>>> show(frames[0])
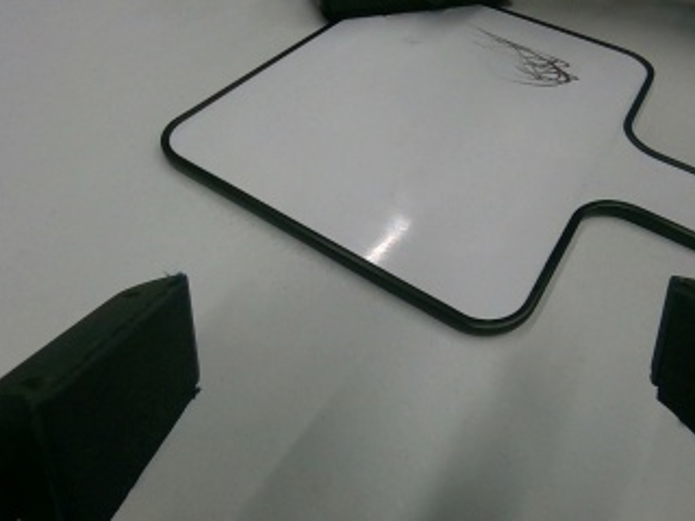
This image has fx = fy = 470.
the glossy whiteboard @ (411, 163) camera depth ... 19.4 centimetres.
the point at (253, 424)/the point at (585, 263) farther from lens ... The point at (585, 263).
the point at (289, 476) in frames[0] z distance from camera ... 12.6 centimetres.
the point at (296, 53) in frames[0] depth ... 24.3 centimetres.
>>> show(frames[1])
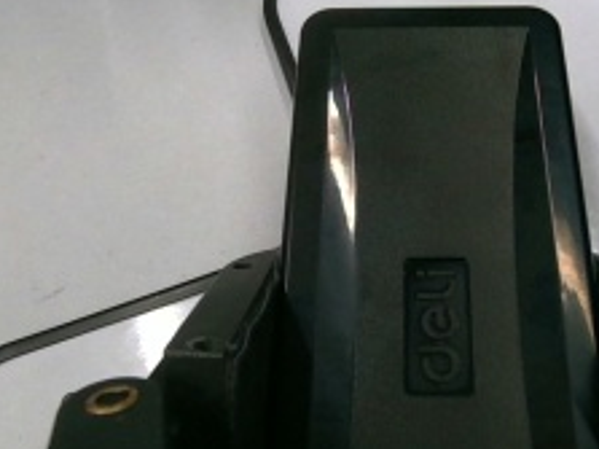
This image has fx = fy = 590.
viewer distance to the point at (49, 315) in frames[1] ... 13.3 centimetres.
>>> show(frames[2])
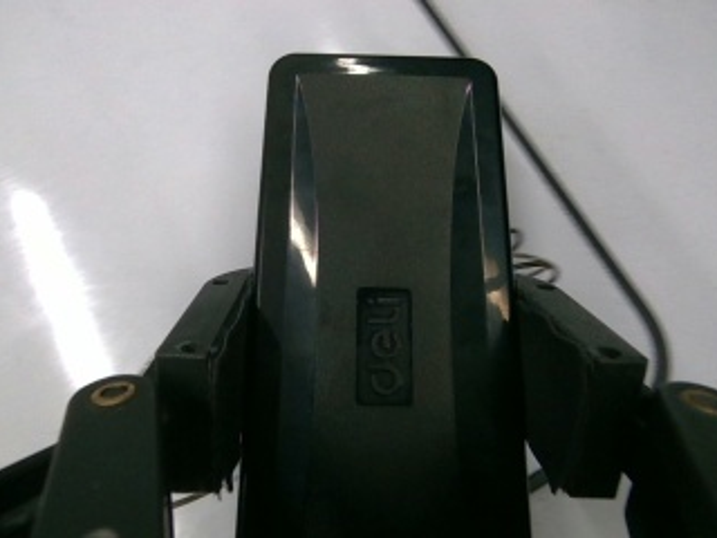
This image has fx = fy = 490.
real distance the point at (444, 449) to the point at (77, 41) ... 14.8 centimetres.
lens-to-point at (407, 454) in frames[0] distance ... 12.9 centimetres.
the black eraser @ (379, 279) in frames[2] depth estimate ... 8.1 centimetres.
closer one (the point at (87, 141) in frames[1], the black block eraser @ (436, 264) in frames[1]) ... The black block eraser @ (436, 264) in frames[1].
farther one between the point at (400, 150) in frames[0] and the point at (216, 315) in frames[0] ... The point at (400, 150) in frames[0].
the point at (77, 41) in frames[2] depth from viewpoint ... 13.7 centimetres.
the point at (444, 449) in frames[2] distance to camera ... 7.5 centimetres.
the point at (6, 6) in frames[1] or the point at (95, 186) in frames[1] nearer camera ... The point at (95, 186) in frames[1].
